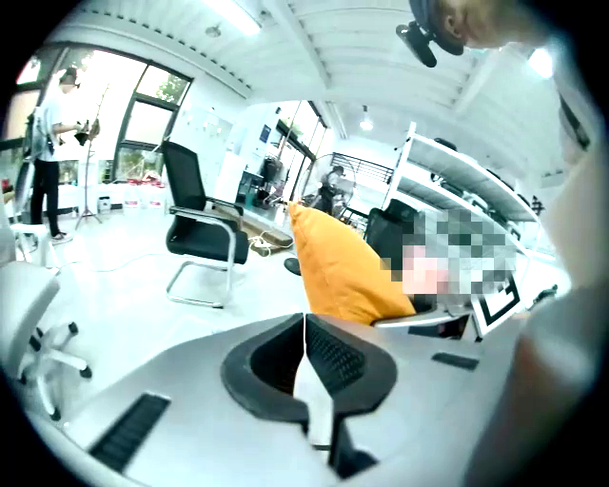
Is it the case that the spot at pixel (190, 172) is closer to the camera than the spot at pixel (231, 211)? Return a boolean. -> true
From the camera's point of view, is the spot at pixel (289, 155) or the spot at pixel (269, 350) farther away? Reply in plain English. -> Seen from the camera, of the spot at pixel (269, 350) and the spot at pixel (289, 155) the further one is the spot at pixel (289, 155).
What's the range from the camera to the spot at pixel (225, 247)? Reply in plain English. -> Relative to the camera, the spot at pixel (225, 247) sits at a depth of 839 mm.
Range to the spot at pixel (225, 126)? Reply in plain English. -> Relative to the camera, the spot at pixel (225, 126) sits at a depth of 2129 mm.
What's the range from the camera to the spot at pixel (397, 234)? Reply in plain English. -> The distance between the lens and the spot at pixel (397, 234) is 1100 mm.
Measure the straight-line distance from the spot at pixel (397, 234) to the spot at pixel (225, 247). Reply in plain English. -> The vector from the spot at pixel (397, 234) to the spot at pixel (225, 247) has a length of 1311 mm.
